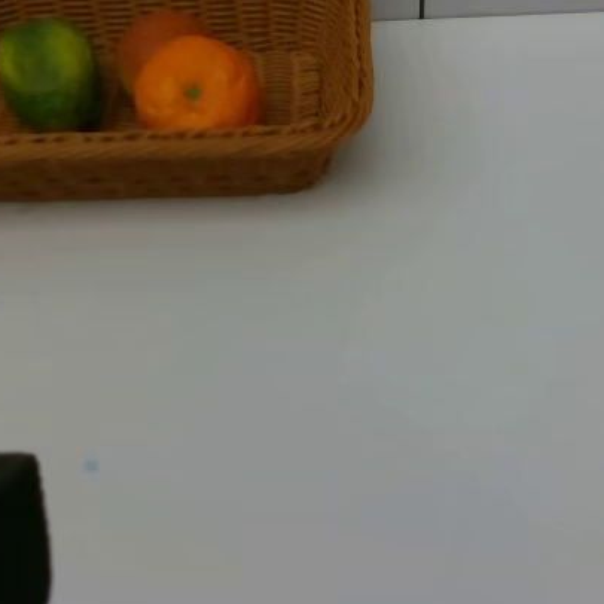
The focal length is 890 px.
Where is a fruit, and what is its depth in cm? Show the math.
Location: (48, 70)
Edge pixels: (2, 86), (96, 67)
Apparent size = √((96 − 2)² + (86 − 67)²) = 96 px
Actual size ≈ 5.7 cm
Depth = focal length × actual size / apparent size = 890 × 5.7 / 96 = 52.8 cm
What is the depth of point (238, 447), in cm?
43.1
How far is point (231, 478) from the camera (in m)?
0.42
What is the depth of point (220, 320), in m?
0.49
